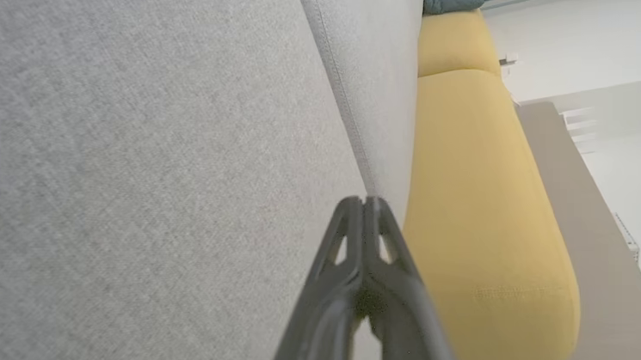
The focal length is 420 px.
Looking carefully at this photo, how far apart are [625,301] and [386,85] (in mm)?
807

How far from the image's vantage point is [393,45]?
89.1 centimetres

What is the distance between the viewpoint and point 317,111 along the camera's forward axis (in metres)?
0.373

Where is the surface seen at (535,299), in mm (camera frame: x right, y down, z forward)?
(404, 226, 757)

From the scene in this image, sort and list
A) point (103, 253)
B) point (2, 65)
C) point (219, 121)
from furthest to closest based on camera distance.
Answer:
point (219, 121), point (103, 253), point (2, 65)

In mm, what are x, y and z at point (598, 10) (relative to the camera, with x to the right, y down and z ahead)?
(1812, -1112, 2537)

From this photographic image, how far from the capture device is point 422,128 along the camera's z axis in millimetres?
1317

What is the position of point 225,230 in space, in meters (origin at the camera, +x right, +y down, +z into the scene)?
(-0.048, 0.026, 0.222)

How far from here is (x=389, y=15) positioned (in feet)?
3.027

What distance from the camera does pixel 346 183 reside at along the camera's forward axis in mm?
417

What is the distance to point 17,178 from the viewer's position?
135 millimetres

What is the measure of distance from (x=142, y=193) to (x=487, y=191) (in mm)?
935

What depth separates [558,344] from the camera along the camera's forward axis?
79.5cm

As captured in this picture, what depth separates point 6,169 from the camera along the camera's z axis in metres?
0.133

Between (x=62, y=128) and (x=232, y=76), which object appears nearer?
(x=62, y=128)

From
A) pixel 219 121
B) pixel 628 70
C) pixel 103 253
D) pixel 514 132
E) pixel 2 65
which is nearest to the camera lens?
pixel 2 65

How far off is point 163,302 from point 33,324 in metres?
0.051

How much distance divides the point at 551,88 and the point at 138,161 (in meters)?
2.160

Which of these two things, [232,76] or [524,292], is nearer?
[232,76]

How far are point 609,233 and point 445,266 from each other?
0.655 metres

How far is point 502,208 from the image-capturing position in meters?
0.925

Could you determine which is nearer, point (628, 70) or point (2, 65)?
point (2, 65)

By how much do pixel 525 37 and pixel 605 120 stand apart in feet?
2.946
